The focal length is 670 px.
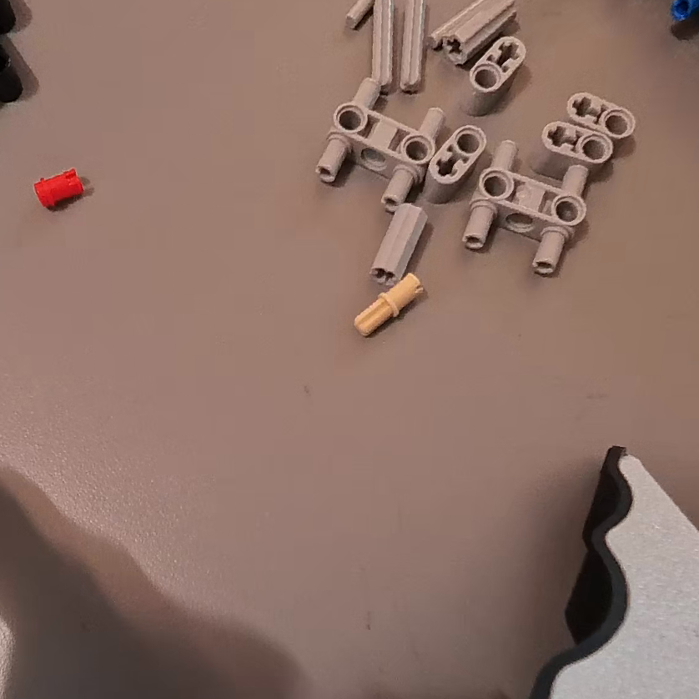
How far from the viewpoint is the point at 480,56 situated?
7.13 inches

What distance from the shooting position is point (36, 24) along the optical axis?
0.564ft

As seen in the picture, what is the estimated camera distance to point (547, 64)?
0.183 meters

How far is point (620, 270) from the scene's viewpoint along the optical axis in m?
0.166

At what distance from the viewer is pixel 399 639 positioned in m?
0.129

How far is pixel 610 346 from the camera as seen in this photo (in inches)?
6.26

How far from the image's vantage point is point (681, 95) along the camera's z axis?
184 mm
